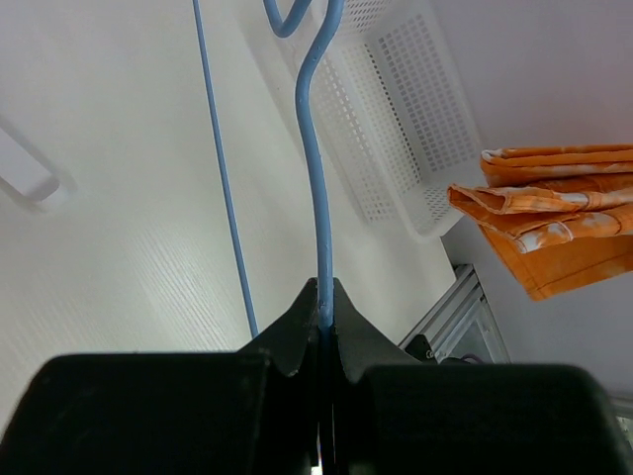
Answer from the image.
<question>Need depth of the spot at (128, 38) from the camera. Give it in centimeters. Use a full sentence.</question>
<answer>The spot at (128, 38) has a depth from the camera of 40.9 cm.</answer>
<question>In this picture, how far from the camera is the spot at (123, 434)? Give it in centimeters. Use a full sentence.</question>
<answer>The spot at (123, 434) is at a depth of 3.0 cm.</answer>
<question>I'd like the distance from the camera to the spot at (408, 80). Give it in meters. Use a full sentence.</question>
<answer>The z-distance from the camera to the spot at (408, 80) is 0.656 m.</answer>
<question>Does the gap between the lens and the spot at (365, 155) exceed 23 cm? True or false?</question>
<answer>True</answer>
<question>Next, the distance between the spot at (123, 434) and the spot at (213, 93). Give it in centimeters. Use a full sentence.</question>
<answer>The estimated distance from the spot at (213, 93) to the spot at (123, 434) is 48.8 cm.</answer>
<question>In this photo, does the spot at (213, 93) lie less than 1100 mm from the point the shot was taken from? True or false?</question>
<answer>True</answer>
